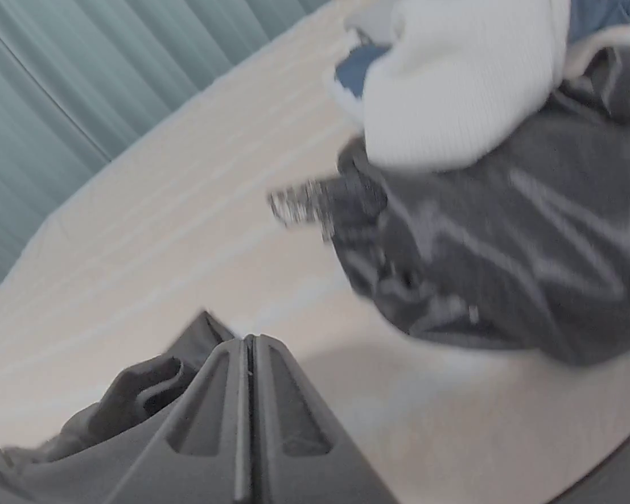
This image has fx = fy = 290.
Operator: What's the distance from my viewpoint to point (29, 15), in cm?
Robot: approx. 60.5 cm
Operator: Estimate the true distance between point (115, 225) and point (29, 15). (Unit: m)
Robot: approx. 1.287 m
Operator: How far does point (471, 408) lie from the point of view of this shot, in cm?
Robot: approx. 11.4 cm
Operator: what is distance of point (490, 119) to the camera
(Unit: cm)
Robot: approx. 11.7 cm
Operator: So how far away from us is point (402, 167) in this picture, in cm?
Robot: approx. 13.3 cm
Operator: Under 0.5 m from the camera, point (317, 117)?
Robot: yes
